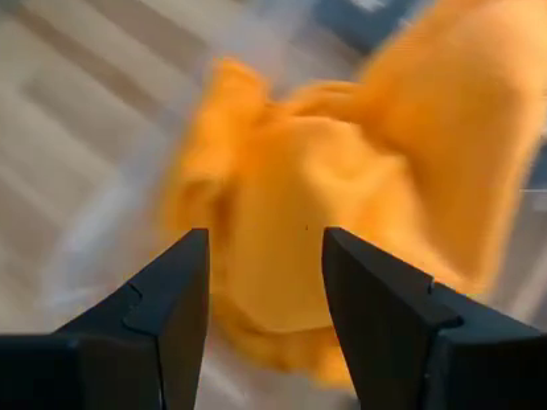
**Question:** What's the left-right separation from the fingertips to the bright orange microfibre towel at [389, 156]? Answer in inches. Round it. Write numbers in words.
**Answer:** two inches right

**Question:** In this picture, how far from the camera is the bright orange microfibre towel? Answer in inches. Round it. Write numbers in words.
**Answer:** seven inches

